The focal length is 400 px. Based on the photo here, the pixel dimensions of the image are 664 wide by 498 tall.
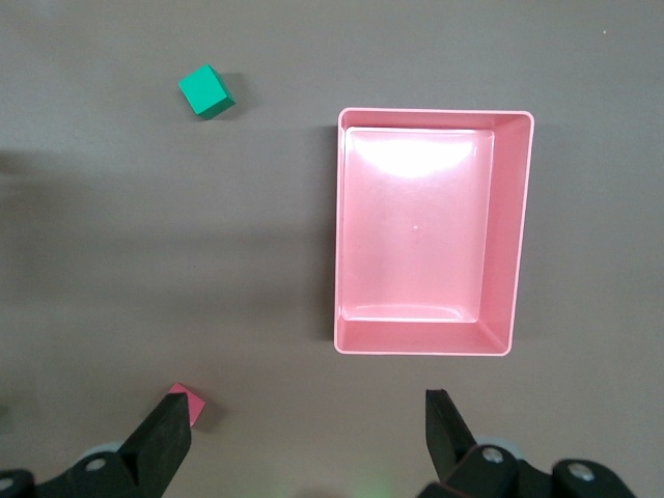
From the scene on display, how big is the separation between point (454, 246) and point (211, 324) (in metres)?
0.405

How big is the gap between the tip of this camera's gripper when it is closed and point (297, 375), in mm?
521

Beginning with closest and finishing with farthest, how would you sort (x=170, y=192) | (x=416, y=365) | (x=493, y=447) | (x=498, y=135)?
1. (x=493, y=447)
2. (x=498, y=135)
3. (x=170, y=192)
4. (x=416, y=365)

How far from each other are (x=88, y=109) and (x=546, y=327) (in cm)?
77.7

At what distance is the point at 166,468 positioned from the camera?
129mm

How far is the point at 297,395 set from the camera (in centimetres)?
66.9

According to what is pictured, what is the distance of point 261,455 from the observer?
27.23 inches

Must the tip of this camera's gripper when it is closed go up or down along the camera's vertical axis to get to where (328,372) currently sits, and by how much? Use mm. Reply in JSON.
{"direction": "down", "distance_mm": 141}

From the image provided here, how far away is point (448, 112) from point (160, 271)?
482mm

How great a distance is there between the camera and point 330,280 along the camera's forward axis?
63.0 centimetres

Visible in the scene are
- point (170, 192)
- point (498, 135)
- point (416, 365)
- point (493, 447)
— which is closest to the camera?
point (493, 447)

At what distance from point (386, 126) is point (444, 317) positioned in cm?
31.0

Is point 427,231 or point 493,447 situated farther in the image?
point 427,231

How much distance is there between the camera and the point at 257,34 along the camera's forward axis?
563 mm

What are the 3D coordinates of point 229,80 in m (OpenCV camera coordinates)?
(-0.151, -0.245, 0.575)

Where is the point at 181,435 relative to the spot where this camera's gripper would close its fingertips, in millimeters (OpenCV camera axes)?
(-44, 6, -22)

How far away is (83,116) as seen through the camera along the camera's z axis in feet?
1.927

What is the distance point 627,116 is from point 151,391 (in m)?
0.854

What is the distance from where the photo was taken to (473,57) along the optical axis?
1.851 feet

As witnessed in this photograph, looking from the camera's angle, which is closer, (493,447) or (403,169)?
(493,447)

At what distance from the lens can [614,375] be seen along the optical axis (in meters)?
0.653

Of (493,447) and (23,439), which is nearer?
(493,447)

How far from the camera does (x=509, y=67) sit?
0.566 meters

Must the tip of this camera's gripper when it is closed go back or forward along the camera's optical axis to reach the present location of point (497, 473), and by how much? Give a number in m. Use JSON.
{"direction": "back", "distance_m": 0.067}

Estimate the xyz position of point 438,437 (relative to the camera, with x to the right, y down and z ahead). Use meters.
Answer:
(0.034, 0.061, 0.131)

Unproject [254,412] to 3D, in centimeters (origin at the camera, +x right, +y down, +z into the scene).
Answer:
(-13.5, 27.3, 67.6)
